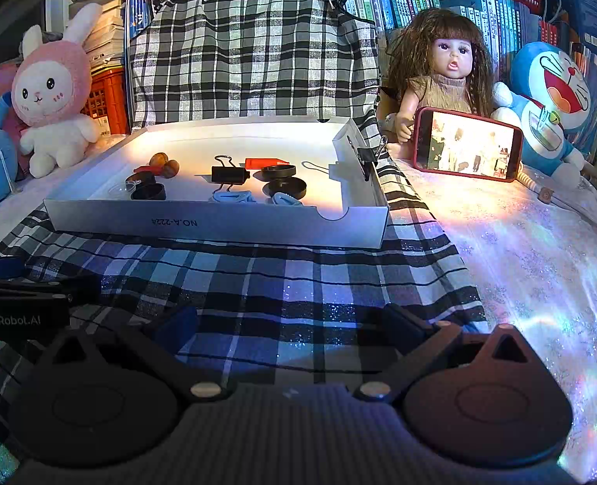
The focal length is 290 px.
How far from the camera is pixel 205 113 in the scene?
387 millimetres

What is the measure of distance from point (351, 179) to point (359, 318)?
152 millimetres

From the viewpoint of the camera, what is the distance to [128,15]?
326 mm

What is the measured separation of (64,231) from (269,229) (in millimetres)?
201

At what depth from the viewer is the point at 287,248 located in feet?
0.647

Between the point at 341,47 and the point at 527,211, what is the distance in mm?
322

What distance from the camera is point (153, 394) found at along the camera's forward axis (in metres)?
0.050

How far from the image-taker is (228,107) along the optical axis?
380 millimetres

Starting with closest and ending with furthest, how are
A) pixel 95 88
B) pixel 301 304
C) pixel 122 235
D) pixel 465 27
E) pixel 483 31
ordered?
pixel 301 304 → pixel 122 235 → pixel 465 27 → pixel 483 31 → pixel 95 88

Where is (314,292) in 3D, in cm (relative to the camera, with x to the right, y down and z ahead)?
(0.9, 2.9, 16.8)

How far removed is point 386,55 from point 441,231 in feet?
1.000

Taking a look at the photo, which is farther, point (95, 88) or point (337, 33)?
point (95, 88)

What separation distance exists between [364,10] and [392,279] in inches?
18.83

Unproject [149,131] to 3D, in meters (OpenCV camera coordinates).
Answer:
(-0.218, -0.163, 0.363)

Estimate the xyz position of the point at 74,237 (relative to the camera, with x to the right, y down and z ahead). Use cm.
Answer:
(-20.0, -0.4, 20.2)

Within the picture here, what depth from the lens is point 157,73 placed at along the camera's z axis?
0.360 metres

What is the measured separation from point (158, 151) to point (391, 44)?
37.5 cm

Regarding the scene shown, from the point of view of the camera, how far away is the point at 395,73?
35.3cm

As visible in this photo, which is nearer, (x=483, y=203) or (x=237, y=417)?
(x=237, y=417)

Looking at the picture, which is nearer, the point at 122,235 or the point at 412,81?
the point at 122,235

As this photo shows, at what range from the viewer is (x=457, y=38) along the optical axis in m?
0.267

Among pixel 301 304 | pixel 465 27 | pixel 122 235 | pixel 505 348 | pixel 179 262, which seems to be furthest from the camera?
pixel 465 27

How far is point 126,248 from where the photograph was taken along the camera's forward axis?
0.629ft
